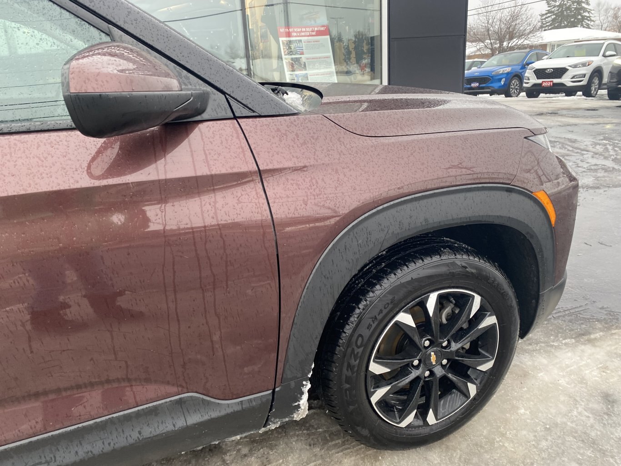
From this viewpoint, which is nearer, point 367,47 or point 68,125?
point 68,125

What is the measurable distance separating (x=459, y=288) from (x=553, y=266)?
0.51 metres

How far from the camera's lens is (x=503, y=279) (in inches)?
63.8

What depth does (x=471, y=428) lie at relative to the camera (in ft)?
6.03

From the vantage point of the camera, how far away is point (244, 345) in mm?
1285

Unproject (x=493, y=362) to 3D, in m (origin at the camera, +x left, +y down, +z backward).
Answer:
(-0.70, 0.50, -1.73)

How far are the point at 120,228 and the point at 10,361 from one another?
0.41 m

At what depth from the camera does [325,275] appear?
1306 millimetres

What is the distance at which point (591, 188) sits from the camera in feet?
15.9

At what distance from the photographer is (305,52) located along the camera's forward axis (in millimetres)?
6309

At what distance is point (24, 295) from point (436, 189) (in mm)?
1156

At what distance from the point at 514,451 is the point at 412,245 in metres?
0.91

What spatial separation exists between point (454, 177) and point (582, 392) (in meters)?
1.28

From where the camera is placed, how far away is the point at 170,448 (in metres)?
1.31

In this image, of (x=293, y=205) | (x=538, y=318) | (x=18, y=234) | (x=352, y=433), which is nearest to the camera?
(x=18, y=234)

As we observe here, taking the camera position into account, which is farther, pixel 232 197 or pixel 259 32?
pixel 259 32

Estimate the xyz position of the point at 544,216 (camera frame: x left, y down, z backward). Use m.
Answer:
(-0.86, -0.06, -1.66)

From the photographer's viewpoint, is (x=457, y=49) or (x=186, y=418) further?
(x=457, y=49)

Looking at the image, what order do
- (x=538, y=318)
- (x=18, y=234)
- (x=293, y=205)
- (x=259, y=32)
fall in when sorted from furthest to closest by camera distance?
1. (x=259, y=32)
2. (x=538, y=318)
3. (x=293, y=205)
4. (x=18, y=234)

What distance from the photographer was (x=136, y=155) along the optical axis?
3.64 ft

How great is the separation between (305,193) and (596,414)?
5.25 ft

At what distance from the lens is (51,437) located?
1152 mm

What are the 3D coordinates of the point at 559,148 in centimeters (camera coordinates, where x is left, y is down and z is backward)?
(-369, -125, -668)
